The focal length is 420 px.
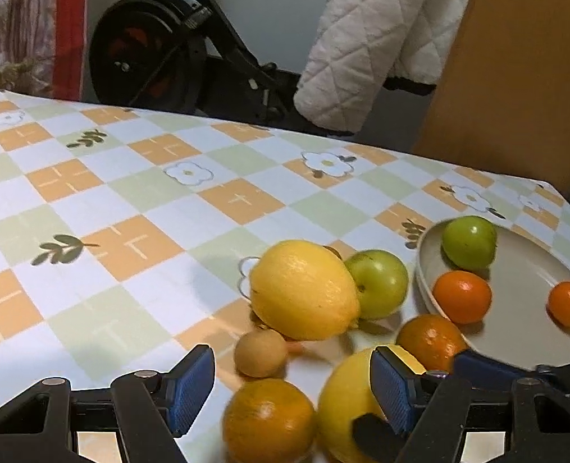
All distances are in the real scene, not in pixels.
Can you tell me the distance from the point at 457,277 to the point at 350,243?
0.097m

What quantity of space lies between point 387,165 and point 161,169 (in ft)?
0.863

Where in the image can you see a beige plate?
(525, 280)

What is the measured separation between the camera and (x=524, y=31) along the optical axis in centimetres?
54.3

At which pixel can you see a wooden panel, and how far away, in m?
[542, 22], 0.522 m

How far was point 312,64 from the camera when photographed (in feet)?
2.738

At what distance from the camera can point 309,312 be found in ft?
0.723

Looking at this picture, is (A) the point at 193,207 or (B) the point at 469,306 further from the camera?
(A) the point at 193,207

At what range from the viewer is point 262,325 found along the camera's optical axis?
252 millimetres

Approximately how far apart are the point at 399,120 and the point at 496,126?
0.526 meters

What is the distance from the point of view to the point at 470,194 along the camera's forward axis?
482 mm

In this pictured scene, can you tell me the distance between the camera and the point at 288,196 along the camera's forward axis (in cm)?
37.8

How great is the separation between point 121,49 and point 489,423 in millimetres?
1378

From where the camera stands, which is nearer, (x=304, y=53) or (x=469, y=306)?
(x=469, y=306)

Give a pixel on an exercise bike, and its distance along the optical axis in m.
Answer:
(172, 39), 1.086 m

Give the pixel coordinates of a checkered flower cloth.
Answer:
(76, 224)

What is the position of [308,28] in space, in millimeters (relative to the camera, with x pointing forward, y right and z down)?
(1240, 71, -652)

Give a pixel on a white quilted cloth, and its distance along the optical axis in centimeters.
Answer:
(379, 22), 73.2 centimeters

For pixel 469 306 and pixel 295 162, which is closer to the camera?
pixel 469 306

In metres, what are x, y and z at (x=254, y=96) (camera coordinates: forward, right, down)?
(1.080, -0.082, -0.359)

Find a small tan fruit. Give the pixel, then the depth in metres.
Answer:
[261, 353], 0.210 metres

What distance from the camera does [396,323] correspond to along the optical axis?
0.912 ft

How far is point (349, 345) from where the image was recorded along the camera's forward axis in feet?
0.834
